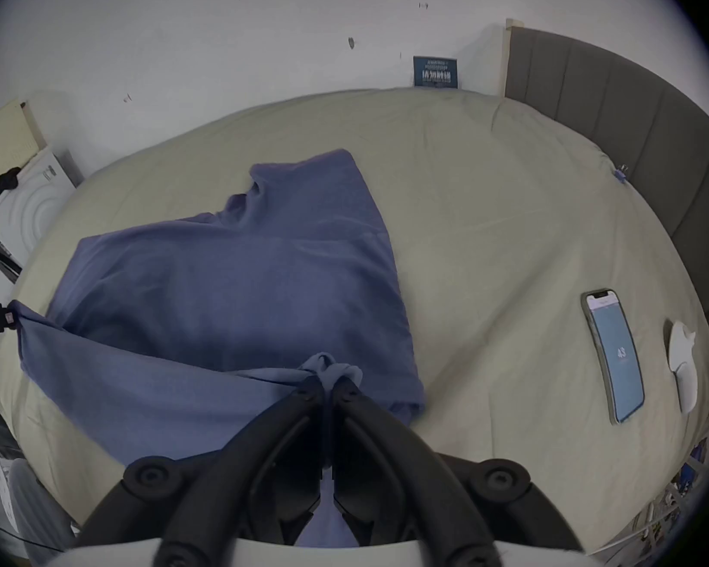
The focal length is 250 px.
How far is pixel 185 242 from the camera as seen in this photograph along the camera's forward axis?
0.798ft

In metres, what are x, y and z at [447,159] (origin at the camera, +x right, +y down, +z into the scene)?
(0.147, -0.187, 0.330)

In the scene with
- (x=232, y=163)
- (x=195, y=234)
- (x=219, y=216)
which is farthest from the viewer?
(x=232, y=163)

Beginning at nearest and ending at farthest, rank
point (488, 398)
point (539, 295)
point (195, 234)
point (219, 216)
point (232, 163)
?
point (488, 398) < point (539, 295) < point (195, 234) < point (219, 216) < point (232, 163)

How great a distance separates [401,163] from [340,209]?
0.475 ft

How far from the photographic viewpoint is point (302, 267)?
22.4 cm

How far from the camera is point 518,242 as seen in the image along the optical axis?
0.766ft

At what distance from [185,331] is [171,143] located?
82.2cm

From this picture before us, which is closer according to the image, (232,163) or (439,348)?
(439,348)

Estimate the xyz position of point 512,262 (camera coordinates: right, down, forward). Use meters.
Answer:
(0.164, -0.020, 0.221)

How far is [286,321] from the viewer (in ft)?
0.647

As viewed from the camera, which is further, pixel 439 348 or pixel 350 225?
pixel 350 225

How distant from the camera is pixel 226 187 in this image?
13.19 inches

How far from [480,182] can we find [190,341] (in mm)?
392

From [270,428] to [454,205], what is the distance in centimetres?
28.7

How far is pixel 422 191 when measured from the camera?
11.32 inches

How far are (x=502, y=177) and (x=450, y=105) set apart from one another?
1.186 ft

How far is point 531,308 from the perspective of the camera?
7.57 inches

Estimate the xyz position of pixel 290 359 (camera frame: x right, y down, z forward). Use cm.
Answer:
(-4.9, 5.9, 17.9)

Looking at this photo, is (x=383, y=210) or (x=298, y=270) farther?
(x=383, y=210)

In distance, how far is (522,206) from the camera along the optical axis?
0.263 meters

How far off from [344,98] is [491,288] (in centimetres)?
68.4

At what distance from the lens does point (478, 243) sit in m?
0.237
